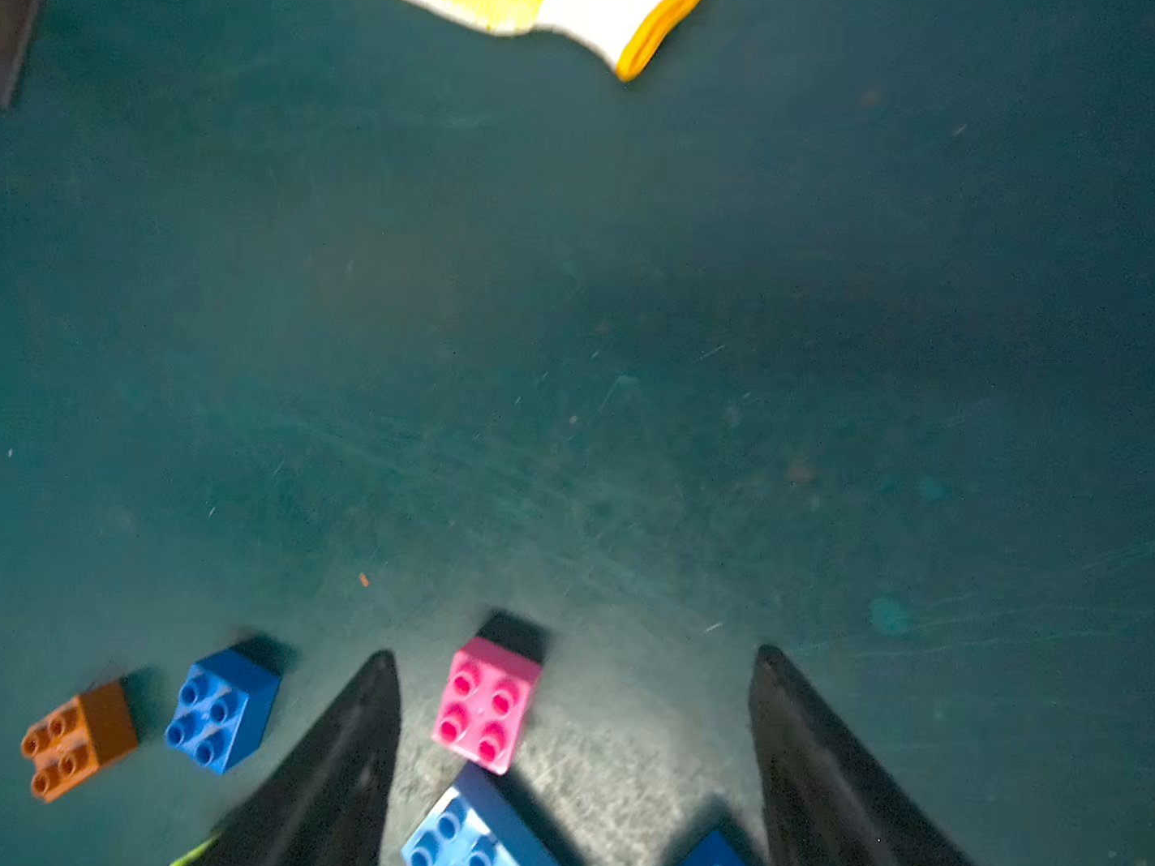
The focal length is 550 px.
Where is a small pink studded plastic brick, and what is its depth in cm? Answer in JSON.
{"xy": [495, 678], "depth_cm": 21.0}
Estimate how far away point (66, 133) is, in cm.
32.3
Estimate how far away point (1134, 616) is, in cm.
18.9
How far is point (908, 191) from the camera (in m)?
0.224
